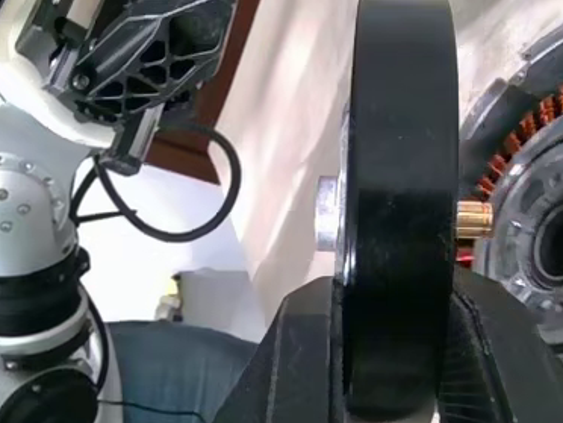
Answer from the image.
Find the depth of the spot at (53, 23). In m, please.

I'd estimate 0.209 m.

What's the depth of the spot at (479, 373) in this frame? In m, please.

That's 0.066 m.

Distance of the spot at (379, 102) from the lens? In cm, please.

It's 8.5 cm away.

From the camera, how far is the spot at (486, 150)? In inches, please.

6.3 in from the camera.

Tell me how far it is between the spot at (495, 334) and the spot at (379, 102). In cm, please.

3.6 cm or so.

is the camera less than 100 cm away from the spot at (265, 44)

Yes.

